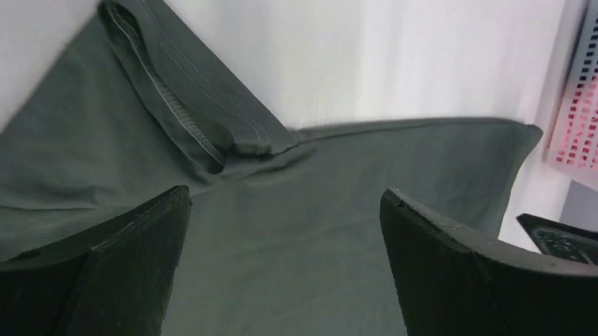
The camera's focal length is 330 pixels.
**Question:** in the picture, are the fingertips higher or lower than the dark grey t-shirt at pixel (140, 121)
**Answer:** lower

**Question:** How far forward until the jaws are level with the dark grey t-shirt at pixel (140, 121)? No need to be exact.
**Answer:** 5cm

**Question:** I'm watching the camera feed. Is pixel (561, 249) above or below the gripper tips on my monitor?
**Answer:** below

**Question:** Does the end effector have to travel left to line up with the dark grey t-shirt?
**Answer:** yes

